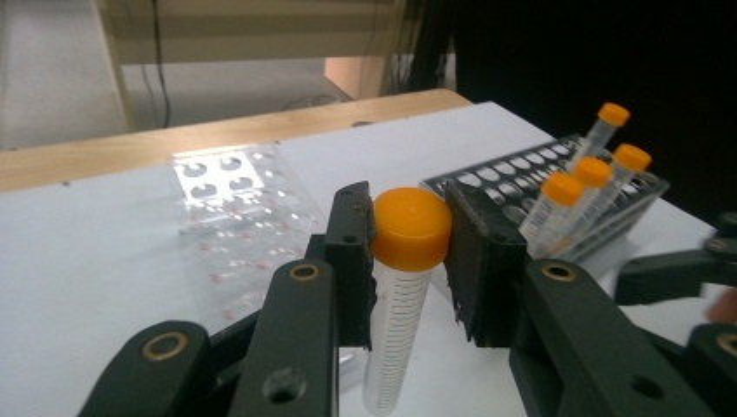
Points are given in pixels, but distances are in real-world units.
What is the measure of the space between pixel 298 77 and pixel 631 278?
2.346 metres

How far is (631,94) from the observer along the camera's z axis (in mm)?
989

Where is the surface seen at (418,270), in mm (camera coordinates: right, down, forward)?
(12, 15, 94)

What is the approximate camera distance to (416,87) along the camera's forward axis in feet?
5.180

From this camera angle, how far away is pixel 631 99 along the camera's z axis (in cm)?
99.2

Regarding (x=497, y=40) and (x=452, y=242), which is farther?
(x=497, y=40)

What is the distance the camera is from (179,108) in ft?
5.841

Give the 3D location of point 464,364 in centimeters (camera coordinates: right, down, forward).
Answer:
(6.7, 10.8, 26.0)

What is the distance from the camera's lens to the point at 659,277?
16.5 cm

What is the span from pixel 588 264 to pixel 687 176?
32.46 inches

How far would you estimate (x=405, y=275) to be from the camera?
3.74 inches

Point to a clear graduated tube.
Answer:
(395, 330)

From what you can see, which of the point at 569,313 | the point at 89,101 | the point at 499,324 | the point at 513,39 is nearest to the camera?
the point at 569,313

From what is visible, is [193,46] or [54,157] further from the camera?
[193,46]

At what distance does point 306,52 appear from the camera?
1611 millimetres

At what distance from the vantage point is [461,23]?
1443 mm

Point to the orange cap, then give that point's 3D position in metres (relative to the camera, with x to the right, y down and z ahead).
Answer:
(411, 225), at (0.010, 0.004, 0.091)

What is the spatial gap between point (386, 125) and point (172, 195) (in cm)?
28.3

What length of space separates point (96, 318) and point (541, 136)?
575mm
